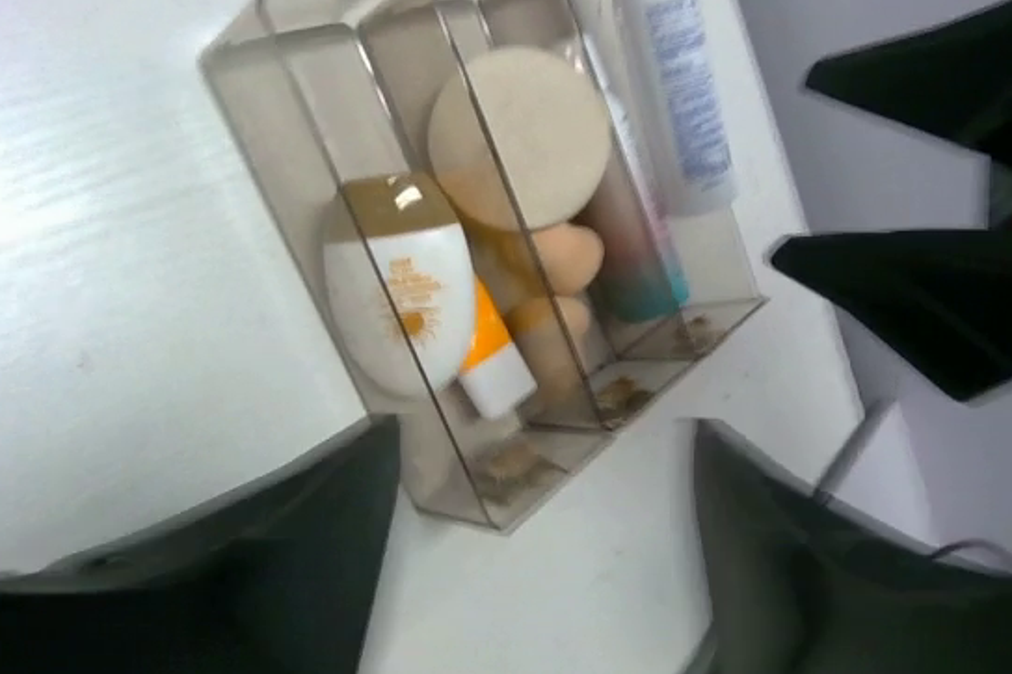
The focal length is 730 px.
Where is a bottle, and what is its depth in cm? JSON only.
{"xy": [659, 15], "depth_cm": 36.8}
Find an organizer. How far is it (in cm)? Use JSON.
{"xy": [369, 86], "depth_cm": 34.5}
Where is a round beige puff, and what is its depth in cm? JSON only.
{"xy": [542, 108], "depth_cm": 35.5}
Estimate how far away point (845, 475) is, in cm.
64.7
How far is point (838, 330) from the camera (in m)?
0.677
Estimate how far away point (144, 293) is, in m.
0.275
